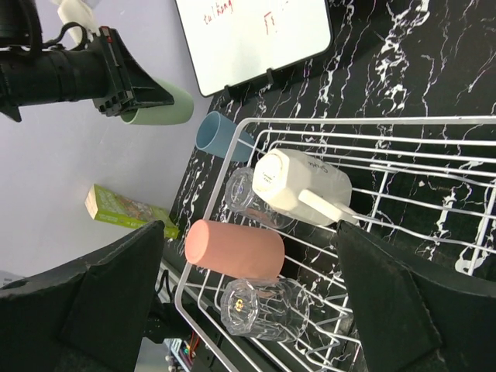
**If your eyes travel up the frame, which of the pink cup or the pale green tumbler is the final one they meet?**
the pale green tumbler

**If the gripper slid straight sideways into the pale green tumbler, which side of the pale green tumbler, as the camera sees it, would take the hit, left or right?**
right

